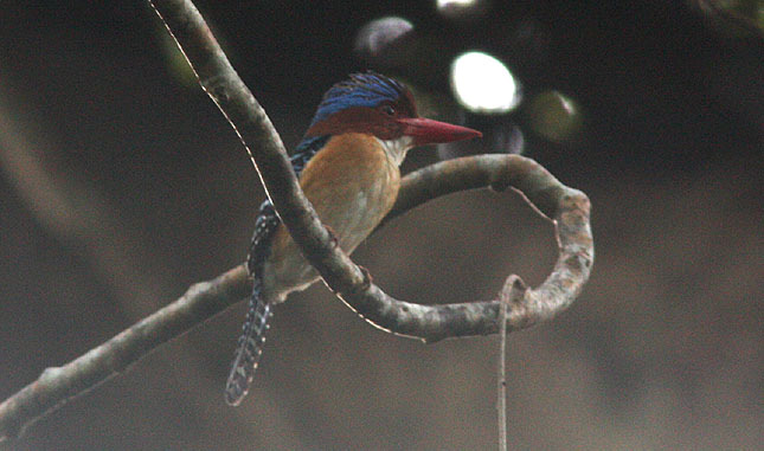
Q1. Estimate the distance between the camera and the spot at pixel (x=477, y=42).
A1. 611 mm.

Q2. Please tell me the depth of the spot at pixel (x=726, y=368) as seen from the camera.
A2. 774 mm.

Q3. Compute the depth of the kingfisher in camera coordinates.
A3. 606 mm.

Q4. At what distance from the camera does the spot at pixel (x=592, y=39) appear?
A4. 639 mm.

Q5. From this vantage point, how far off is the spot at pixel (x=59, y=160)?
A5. 609 mm.

